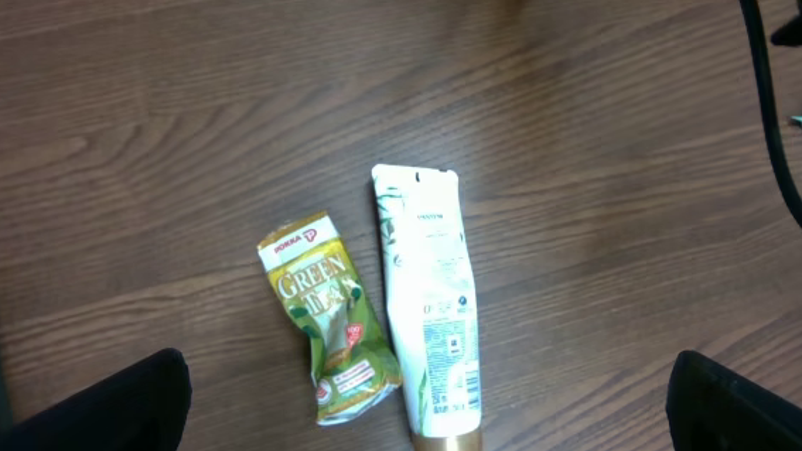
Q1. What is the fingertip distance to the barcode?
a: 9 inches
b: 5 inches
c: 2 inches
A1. a

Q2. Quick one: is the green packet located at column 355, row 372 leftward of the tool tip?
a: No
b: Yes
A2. b

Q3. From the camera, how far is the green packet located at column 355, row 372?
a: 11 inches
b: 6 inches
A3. a

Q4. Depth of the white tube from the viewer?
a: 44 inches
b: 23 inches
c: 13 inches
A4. c

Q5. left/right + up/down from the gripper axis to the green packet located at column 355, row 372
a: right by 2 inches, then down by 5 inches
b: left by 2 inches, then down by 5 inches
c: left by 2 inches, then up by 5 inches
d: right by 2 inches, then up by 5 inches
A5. b

